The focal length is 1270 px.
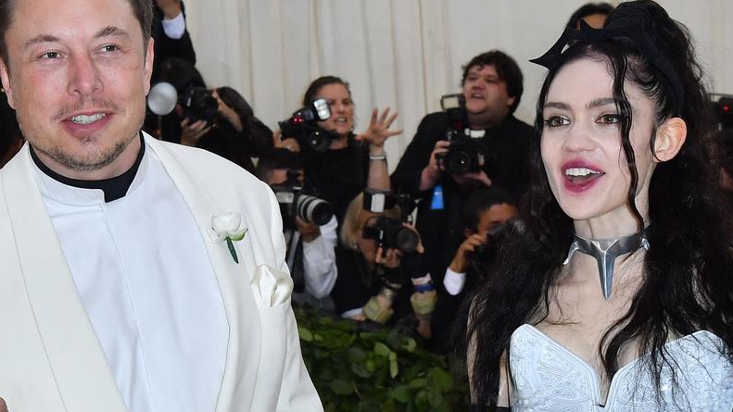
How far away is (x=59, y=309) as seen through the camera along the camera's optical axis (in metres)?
1.97

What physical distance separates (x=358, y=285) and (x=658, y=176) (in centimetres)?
286

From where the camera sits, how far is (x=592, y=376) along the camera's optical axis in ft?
7.66

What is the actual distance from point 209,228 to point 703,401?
3.09ft

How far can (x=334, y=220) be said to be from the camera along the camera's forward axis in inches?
207

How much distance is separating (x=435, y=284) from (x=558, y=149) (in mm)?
2821

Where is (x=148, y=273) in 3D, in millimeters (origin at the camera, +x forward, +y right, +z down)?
(2097, -359, 112)

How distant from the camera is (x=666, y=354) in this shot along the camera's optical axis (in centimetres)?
231

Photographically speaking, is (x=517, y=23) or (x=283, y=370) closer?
(x=283, y=370)

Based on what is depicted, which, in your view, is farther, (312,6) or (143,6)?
(312,6)

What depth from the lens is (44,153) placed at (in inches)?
81.6

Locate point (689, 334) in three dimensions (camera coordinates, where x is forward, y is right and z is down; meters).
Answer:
(2.33, 0.59, 0.24)

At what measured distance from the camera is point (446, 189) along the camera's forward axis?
18.2 ft

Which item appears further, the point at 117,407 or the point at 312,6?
the point at 312,6

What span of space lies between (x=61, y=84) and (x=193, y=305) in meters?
0.41

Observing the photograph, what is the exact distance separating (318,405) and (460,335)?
1.76ft

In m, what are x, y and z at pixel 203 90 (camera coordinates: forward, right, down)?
(5.35, -0.68, -0.49)

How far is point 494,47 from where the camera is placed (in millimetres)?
8887

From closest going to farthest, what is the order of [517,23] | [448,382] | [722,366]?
[722,366] → [448,382] → [517,23]

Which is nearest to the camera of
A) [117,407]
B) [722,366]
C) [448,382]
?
[117,407]

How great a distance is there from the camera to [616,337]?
2.33m

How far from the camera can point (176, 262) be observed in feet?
7.00

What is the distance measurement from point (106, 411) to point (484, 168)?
142 inches
